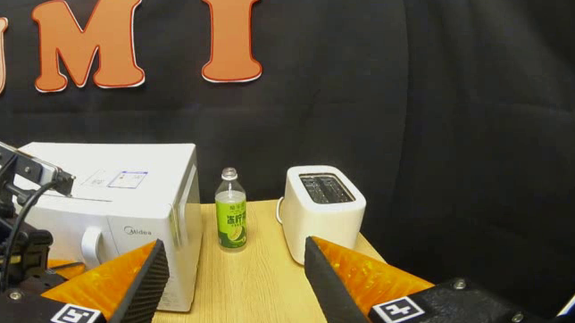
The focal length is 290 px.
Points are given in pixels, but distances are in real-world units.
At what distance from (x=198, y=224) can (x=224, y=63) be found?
45.6 centimetres

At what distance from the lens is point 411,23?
0.73m

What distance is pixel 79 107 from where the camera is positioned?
0.62m

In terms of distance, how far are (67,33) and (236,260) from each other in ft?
2.57

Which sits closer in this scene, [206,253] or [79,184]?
[79,184]

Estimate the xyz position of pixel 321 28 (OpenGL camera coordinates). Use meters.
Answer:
(0.110, 0.405, -0.704)

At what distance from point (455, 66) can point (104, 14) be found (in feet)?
3.17

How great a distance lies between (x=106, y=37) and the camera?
1.848 feet

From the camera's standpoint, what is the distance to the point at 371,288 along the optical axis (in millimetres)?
103

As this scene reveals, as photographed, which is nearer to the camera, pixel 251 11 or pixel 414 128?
pixel 251 11

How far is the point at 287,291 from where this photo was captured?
0.47 meters

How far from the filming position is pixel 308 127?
802mm

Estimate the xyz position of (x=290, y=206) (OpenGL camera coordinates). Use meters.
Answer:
(0.009, -0.105, -0.581)

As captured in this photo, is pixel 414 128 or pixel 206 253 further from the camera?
pixel 414 128

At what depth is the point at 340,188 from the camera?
0.53 m

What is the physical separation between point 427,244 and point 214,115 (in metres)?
0.78

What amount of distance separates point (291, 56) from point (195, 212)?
0.51 metres

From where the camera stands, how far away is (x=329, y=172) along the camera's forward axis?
1.992ft

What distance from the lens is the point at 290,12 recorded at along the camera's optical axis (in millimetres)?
668

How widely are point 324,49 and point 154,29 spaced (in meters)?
0.47

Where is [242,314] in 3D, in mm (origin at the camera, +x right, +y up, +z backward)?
(-57, -294, -409)
